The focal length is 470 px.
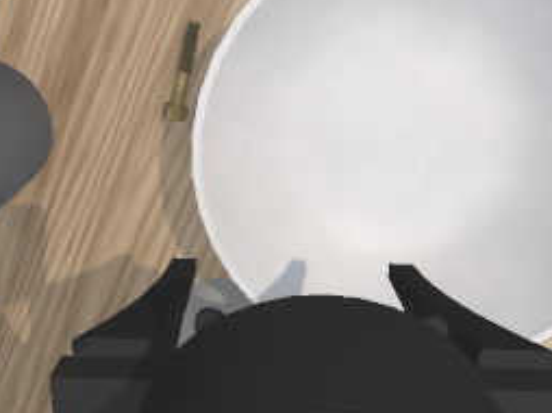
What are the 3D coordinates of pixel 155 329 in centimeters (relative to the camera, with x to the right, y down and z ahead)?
(-2.2, 2.2, 8.9)

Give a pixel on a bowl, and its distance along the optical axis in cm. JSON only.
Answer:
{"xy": [442, 118], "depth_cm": 19.2}

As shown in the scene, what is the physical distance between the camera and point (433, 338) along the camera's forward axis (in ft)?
0.227

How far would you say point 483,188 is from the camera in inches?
7.97

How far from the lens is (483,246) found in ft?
0.666

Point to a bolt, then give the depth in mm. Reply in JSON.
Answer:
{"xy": [183, 77], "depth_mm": 183}

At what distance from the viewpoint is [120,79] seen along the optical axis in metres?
0.191

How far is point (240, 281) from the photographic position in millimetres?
178

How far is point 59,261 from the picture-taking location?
225mm

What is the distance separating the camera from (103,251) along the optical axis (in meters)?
0.222

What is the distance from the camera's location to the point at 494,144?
19.5 centimetres
